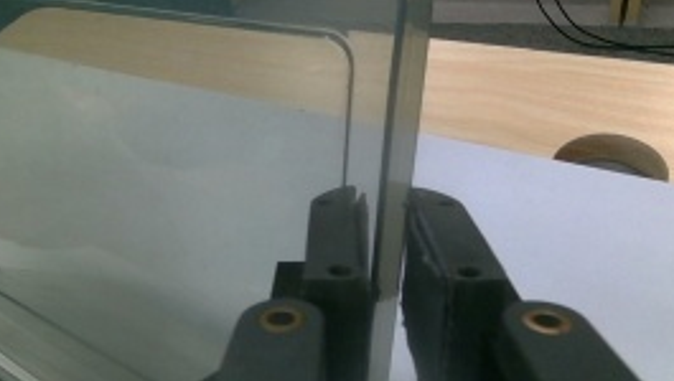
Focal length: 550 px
At what distance from the camera does the spot at column 31, row 100 appear in centimetres? Answer in JSON.
Answer: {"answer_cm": 18.0}
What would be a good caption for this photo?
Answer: A black robot gripper closes around the edge of a clear container above a table.
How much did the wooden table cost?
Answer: The photo can't tell us what the table cost.
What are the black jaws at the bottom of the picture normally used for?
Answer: They are used to grip and hold objects so they can be picked up or moved.
the depth at the spot at column 265, row 24 in centimetres? Answer in JSON.
Answer: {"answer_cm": 11.1}
What's the distance to the point near column 141, row 151 from the camera position in centimetres? Answer in JSON.
Answer: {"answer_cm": 16.4}
Report the point-to-point distance between the point near column 141, row 151 and the spot at column 181, row 242. [centimetres] Answer in JSON.
Answer: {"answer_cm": 3.0}
